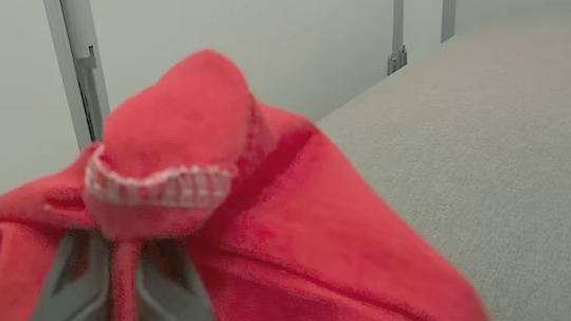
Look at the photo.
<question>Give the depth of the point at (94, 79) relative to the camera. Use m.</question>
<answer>approx. 0.743 m</answer>
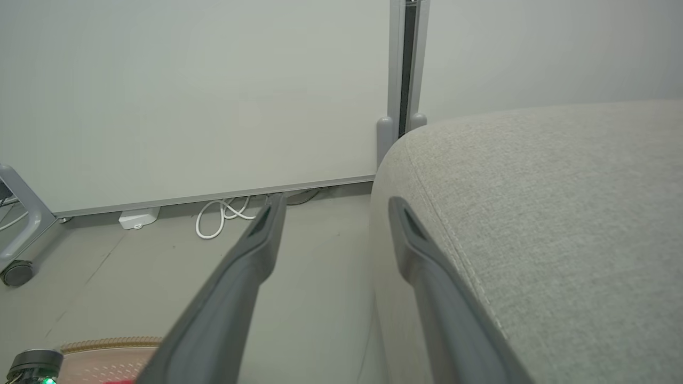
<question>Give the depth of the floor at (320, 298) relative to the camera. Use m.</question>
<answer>approx. 0.533 m</answer>
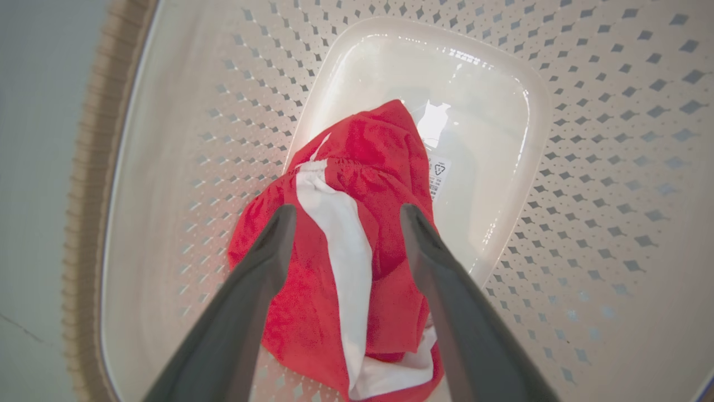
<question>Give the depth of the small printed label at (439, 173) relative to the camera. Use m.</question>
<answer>approx. 0.220 m</answer>
